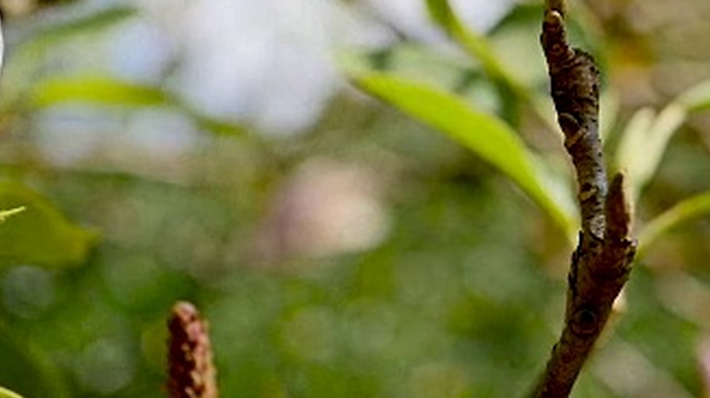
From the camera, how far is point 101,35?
3.10ft

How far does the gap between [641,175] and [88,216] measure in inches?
56.9

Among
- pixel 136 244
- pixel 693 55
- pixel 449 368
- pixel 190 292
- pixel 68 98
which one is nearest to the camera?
pixel 68 98

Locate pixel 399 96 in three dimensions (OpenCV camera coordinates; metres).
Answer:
(0.02, -0.04, 0.66)

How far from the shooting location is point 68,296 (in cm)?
152

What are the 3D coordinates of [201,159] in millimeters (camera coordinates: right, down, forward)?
(-229, -59, 2335)

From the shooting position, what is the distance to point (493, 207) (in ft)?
7.87

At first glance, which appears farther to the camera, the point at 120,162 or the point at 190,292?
the point at 120,162

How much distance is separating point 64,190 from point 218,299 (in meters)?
0.47

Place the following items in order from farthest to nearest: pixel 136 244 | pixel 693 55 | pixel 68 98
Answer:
pixel 693 55, pixel 136 244, pixel 68 98

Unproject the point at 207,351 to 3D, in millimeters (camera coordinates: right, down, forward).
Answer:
(-49, 51, 523)

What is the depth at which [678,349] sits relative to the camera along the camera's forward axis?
1666mm

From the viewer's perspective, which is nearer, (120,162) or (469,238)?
(120,162)

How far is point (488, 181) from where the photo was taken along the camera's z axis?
230cm

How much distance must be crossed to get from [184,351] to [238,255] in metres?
1.91

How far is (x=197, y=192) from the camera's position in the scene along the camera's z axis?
7.35ft

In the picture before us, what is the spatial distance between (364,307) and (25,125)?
0.47m

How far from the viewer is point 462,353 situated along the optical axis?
6.10ft

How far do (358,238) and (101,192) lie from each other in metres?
0.52

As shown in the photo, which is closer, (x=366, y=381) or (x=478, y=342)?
(x=366, y=381)

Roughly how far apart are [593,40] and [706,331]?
0.71m

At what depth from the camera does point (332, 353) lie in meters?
1.69

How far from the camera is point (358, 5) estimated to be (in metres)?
1.17
